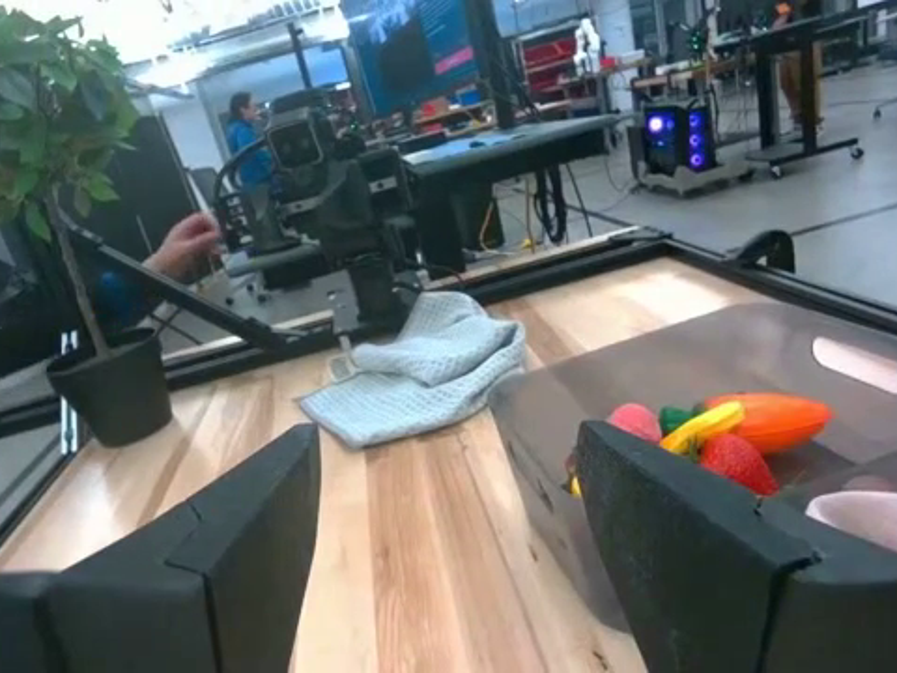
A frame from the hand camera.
the orange carrot seen at x=765, y=415 distance along gripper axis:
21.6 centimetres
the orange carrot seen at x=765, y=415 left-right relation to gripper:
right
